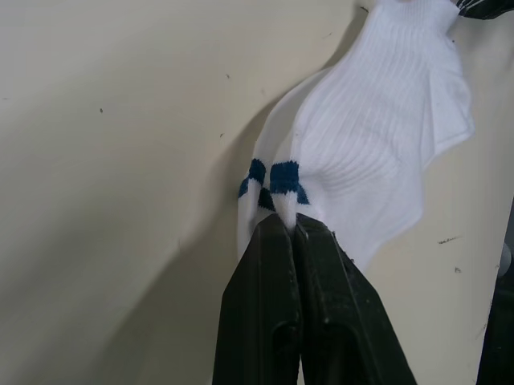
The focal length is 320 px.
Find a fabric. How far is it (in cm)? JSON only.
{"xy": [345, 146], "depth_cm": 11.9}
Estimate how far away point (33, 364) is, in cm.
8.5
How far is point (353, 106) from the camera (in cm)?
13.3
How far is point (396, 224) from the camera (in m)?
0.134
